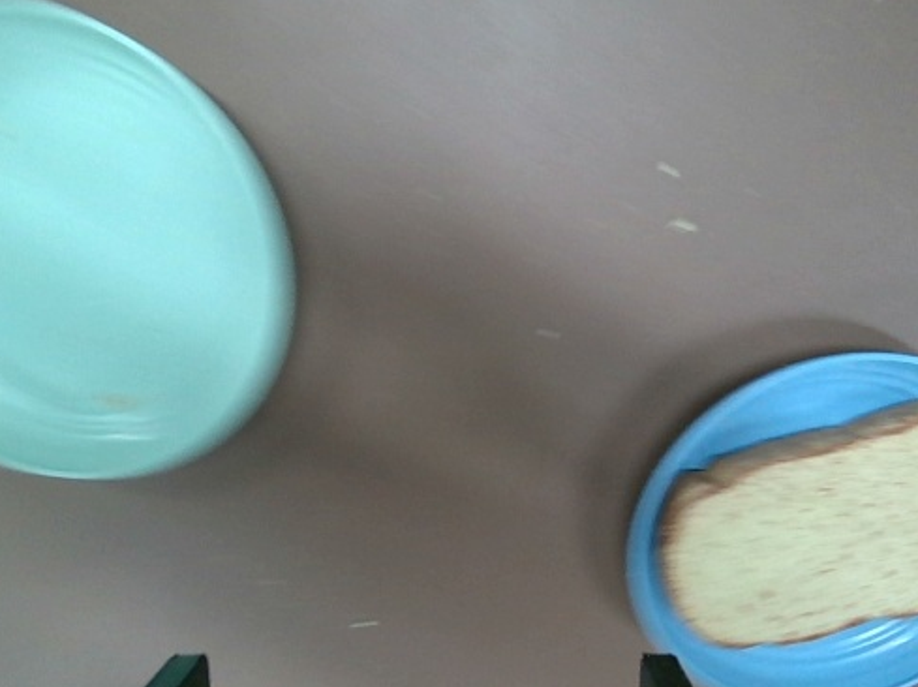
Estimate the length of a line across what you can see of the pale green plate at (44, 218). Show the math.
Actual size ≈ 19.0 cm
Opposite edges: (80, 14), (80, 477)
Apparent size = 477 - 14 = 463 px
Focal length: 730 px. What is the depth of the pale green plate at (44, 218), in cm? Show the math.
Depth = focal length · actual size / apparent size = 730 · 19.0 / 463 = 30.0 cm
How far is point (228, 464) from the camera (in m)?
0.341
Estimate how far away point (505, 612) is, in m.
0.370
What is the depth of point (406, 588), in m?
0.364
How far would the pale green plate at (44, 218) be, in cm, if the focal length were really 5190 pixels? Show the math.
Depth = focal length · actual size / apparent size = 5190 · 19.0 / 463 = 213.0 cm
